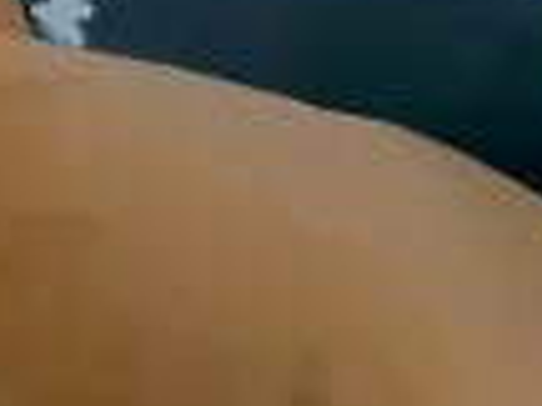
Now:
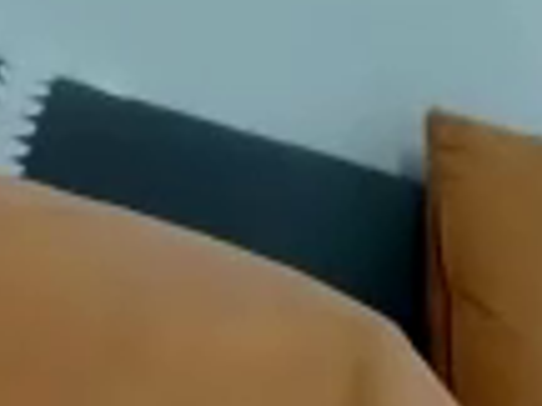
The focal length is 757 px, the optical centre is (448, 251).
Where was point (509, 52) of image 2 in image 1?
out of view
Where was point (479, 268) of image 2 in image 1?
out of view
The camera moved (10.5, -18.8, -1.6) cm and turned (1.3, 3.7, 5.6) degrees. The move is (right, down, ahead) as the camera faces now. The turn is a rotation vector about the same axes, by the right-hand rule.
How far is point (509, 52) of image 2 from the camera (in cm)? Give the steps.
Match in image 1: out of view, so can't triangulate
Depth by eye: about 80.5 cm
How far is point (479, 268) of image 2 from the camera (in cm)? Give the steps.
Match in image 1: out of view, so can't triangulate
Depth by eye: about 72.4 cm
